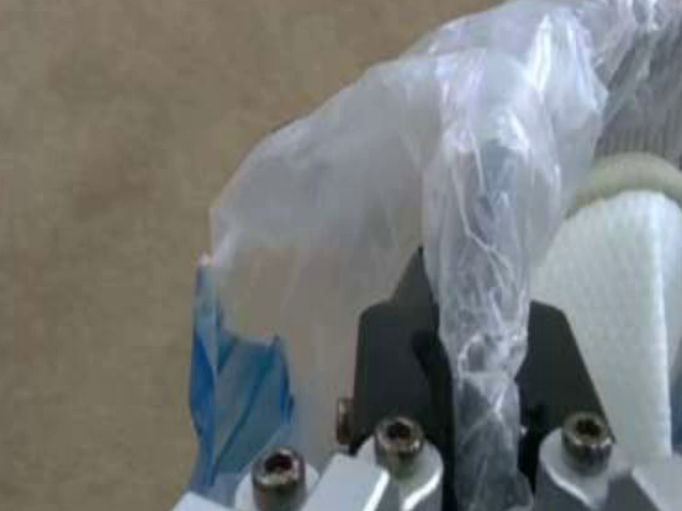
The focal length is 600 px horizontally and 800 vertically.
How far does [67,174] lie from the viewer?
0.532 metres

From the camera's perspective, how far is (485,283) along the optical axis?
101mm

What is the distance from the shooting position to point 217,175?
58.7 centimetres

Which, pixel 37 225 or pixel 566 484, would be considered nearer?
pixel 566 484

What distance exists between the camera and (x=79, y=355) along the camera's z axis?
0.466 meters

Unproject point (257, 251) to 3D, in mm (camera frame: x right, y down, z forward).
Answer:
(-24, -1, 176)

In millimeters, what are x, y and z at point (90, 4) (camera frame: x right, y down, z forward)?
(-247, -187, 628)

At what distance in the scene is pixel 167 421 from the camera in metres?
0.465

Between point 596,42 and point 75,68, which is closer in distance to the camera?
point 596,42

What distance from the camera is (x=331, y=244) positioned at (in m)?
0.159

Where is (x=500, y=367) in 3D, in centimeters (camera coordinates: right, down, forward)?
(2.7, 1.4, 9.7)

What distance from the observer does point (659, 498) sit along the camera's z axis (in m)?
0.072

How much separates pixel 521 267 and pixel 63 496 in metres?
0.403

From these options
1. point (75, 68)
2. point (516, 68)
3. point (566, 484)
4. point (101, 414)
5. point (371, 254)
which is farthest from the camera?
point (75, 68)

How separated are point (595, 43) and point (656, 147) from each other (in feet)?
0.184

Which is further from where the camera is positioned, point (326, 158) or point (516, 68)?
point (326, 158)

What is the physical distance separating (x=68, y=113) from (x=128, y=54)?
8.4 centimetres

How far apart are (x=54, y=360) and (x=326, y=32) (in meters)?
0.426

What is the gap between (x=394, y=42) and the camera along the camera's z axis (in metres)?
0.775

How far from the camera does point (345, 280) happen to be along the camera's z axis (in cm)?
15.9

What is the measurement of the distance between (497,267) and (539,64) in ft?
0.120

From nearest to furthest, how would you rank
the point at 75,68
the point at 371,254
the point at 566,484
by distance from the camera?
1. the point at 566,484
2. the point at 371,254
3. the point at 75,68

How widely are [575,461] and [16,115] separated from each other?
1.850ft
